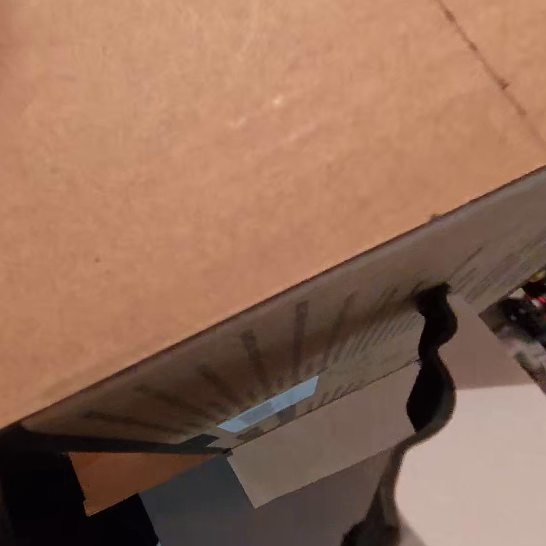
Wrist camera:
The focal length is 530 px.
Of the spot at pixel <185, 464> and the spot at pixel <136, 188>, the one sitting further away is the spot at pixel <185, 464>.
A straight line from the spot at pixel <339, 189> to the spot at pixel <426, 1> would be 3.3 centimeters long.
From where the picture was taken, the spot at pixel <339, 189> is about 7.9 centimeters away.
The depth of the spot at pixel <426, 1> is 8.8 centimeters.
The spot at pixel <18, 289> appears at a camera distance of 7.6 centimeters.
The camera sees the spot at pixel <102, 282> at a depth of 7.6 centimeters.
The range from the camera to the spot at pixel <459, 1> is 8.8 centimeters.
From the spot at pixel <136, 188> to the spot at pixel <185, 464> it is 30.6 centimeters.
